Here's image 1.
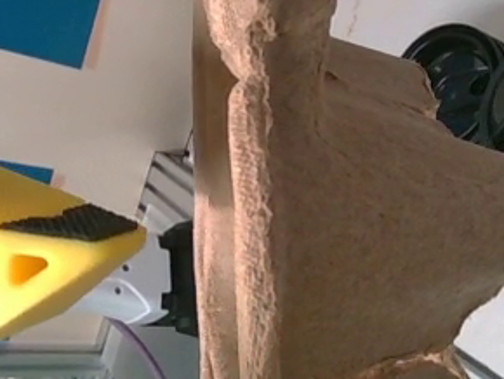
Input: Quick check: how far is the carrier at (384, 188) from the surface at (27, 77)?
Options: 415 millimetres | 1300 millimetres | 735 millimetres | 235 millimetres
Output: 735 millimetres
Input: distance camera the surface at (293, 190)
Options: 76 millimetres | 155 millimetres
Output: 76 millimetres
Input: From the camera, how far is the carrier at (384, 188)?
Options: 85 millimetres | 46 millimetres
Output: 85 millimetres
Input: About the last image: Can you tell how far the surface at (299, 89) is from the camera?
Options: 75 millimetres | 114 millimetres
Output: 75 millimetres
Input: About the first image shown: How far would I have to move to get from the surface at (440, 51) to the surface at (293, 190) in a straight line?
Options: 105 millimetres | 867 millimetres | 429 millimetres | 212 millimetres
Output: 429 millimetres
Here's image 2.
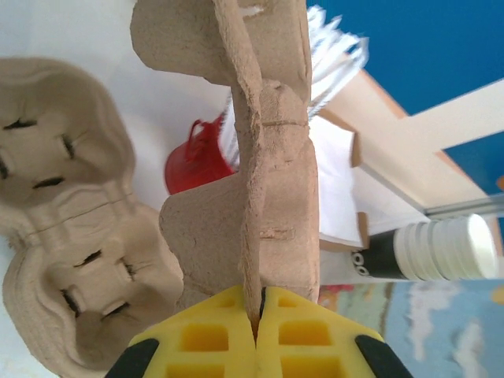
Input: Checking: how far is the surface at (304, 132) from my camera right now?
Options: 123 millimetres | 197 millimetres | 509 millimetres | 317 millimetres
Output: 123 millimetres
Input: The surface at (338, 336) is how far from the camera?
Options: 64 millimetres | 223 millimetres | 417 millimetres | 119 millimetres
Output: 64 millimetres
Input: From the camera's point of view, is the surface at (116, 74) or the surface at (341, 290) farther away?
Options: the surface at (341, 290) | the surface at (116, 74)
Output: the surface at (341, 290)
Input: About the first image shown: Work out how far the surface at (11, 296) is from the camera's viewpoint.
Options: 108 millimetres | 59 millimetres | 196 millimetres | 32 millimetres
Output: 108 millimetres
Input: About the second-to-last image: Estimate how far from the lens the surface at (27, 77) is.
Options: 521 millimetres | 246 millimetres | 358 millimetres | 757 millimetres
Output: 757 millimetres
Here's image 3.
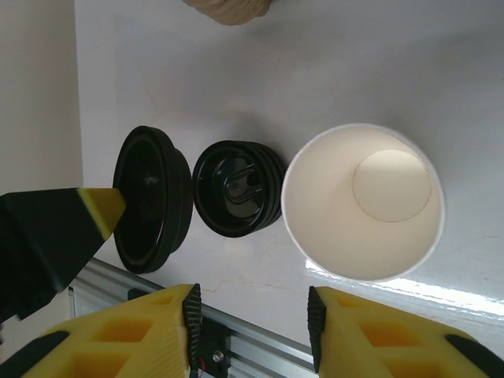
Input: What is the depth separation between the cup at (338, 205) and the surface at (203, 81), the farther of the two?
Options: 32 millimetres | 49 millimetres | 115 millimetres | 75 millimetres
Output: 115 millimetres
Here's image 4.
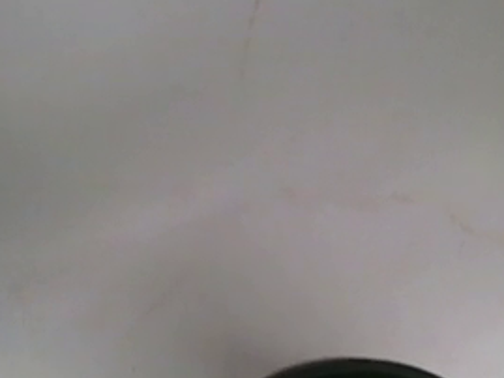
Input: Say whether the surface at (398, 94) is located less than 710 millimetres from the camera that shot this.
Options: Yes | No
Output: Yes
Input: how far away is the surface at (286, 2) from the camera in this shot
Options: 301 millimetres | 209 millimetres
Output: 301 millimetres
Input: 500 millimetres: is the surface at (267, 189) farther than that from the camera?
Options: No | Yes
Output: No
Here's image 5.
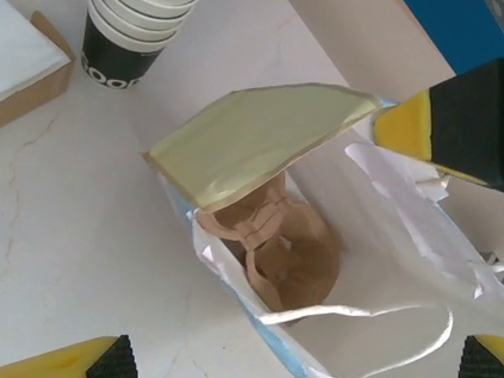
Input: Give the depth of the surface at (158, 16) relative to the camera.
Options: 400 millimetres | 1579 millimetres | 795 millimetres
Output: 400 millimetres
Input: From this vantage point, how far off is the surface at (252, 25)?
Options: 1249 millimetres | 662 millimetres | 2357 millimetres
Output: 662 millimetres
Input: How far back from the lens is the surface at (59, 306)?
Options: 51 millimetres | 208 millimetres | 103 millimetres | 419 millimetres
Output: 419 millimetres
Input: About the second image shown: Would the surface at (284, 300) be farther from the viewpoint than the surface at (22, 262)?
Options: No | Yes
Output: No
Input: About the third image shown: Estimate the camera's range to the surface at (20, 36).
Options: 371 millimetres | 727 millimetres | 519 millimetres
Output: 519 millimetres
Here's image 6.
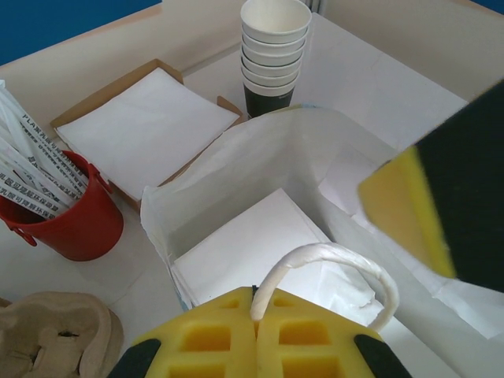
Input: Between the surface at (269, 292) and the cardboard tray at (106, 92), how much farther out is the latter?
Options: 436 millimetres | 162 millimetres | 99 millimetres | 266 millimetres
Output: 436 millimetres
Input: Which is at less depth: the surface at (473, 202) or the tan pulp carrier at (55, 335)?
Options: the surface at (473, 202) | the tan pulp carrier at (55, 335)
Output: the surface at (473, 202)
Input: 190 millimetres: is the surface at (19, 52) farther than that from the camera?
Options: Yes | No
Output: Yes
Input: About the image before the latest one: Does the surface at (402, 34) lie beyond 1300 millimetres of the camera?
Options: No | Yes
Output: No
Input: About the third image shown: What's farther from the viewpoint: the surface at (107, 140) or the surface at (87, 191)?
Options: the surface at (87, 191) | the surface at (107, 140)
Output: the surface at (107, 140)
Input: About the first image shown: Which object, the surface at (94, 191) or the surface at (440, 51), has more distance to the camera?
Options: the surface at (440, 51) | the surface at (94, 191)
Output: the surface at (94, 191)
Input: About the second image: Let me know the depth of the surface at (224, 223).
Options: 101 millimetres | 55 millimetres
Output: 101 millimetres
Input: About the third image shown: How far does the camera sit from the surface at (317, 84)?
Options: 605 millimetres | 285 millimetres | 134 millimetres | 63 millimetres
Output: 285 millimetres
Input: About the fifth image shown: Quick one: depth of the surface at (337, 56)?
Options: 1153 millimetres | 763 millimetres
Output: 763 millimetres
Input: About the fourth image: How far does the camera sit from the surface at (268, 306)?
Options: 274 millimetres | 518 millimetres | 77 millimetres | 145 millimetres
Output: 274 millimetres
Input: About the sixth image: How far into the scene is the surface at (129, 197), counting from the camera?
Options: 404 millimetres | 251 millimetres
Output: 404 millimetres
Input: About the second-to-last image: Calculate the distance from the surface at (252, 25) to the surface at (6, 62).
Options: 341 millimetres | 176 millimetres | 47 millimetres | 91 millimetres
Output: 341 millimetres
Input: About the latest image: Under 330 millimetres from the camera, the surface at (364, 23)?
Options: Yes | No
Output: No
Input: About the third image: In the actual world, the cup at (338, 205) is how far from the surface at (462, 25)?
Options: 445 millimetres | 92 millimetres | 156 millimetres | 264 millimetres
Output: 156 millimetres
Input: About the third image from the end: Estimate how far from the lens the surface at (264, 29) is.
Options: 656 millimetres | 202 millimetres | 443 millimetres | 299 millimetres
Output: 299 millimetres
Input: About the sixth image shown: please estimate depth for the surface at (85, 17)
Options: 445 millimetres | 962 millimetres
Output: 445 millimetres
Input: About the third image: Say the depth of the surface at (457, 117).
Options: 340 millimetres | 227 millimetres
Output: 227 millimetres
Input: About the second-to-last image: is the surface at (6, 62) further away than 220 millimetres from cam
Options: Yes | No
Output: Yes
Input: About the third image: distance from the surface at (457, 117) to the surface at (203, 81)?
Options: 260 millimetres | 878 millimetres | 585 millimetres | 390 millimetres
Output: 260 millimetres
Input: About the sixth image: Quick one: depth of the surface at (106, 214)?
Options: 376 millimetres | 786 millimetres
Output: 376 millimetres
